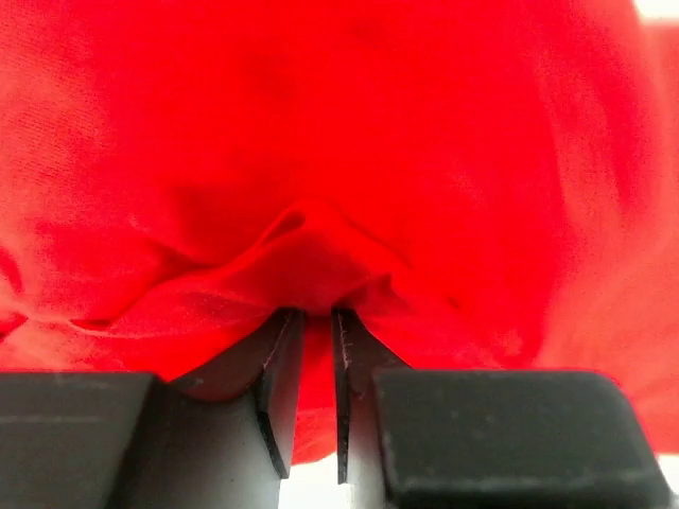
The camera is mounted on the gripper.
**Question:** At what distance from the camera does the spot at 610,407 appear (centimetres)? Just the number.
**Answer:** 3.2

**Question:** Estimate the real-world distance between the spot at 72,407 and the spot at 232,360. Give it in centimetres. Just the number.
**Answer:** 5.6

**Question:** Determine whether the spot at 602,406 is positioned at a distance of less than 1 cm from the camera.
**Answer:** no

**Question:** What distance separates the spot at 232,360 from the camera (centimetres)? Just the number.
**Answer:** 8.8

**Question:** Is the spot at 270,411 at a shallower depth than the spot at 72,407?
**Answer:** no

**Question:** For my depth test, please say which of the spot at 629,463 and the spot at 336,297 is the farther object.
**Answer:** spot at 336,297

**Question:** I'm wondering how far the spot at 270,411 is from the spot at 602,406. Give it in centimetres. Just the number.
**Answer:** 5.8

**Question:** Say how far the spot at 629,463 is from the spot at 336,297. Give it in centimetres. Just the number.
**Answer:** 11.4

